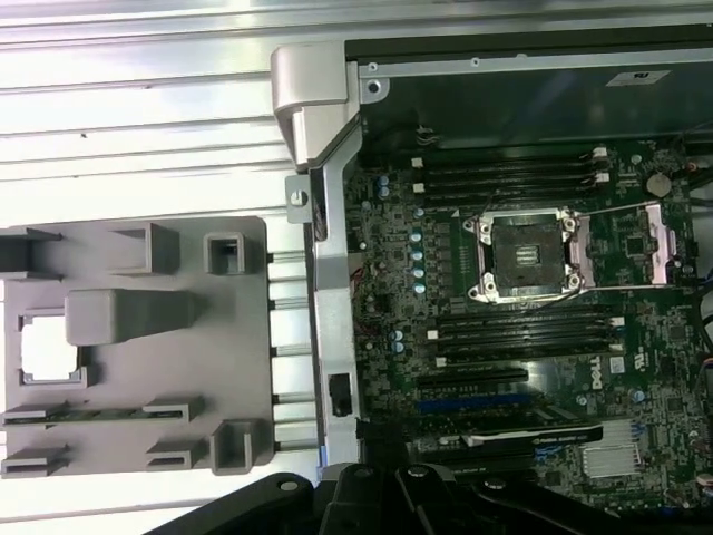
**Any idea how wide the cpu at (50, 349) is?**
4 cm

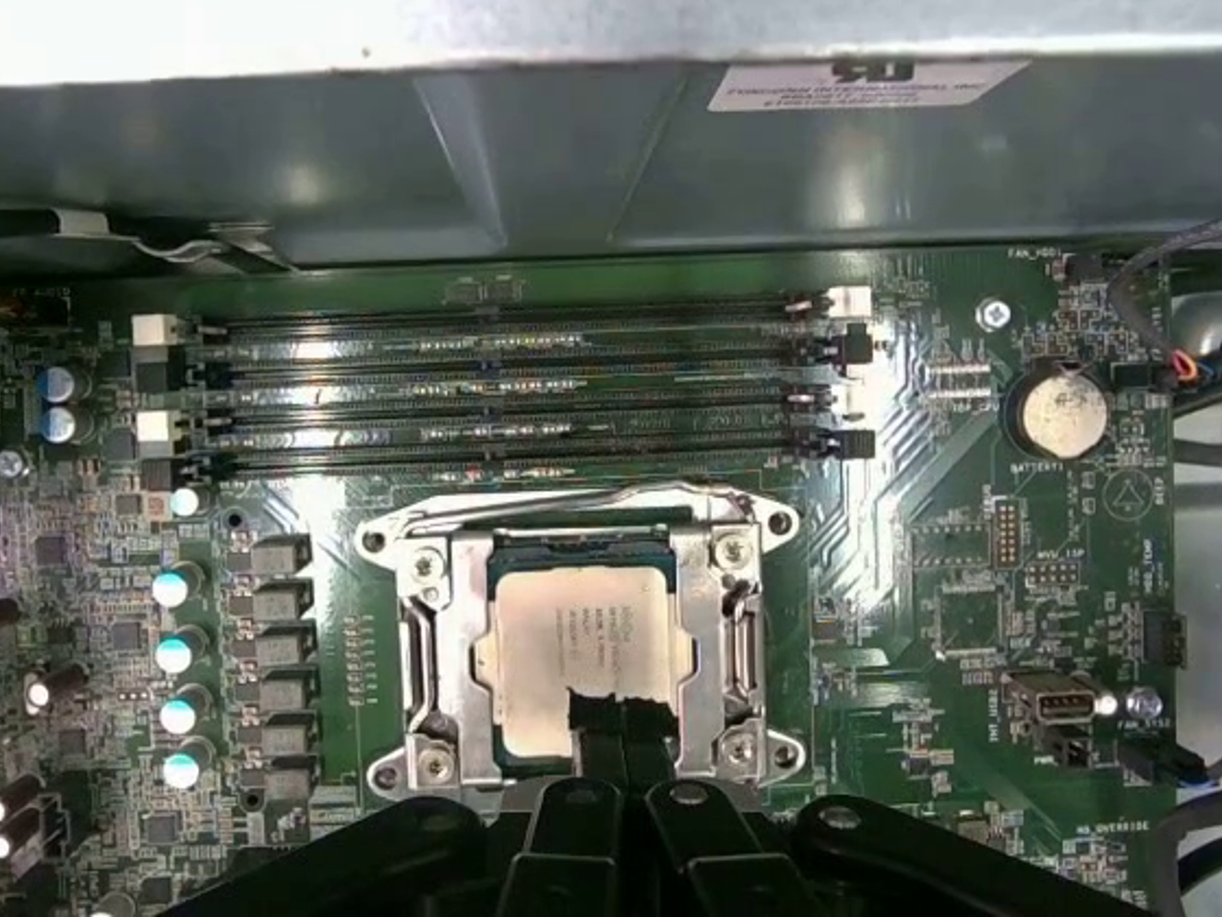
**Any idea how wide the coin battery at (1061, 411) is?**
2 cm

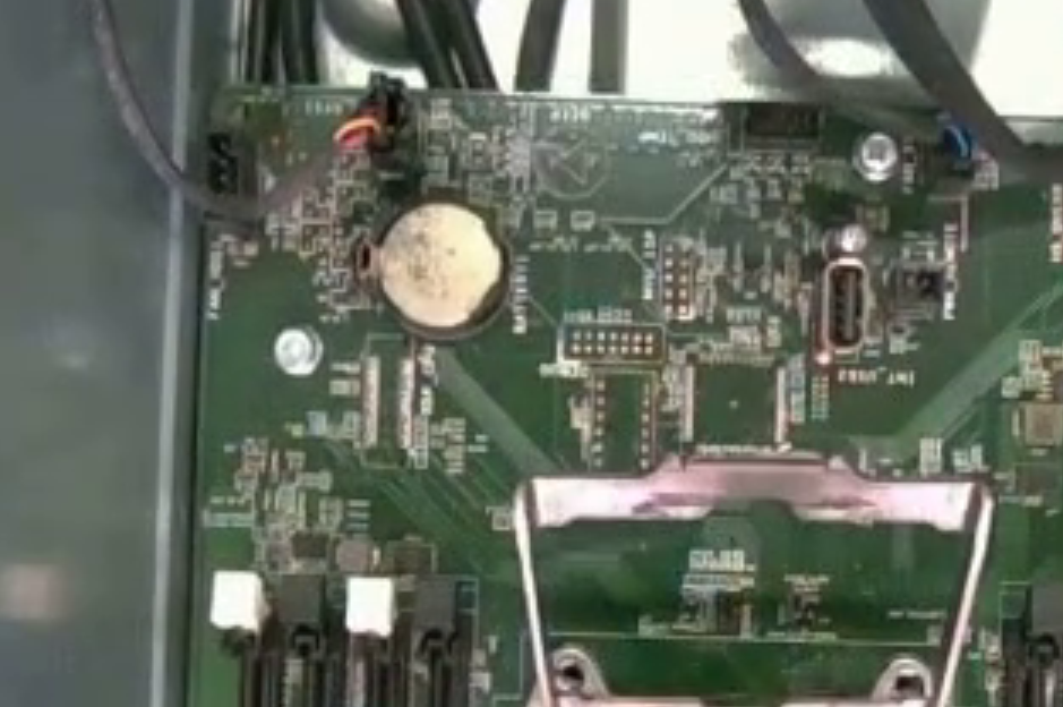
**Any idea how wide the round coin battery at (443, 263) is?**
2 cm

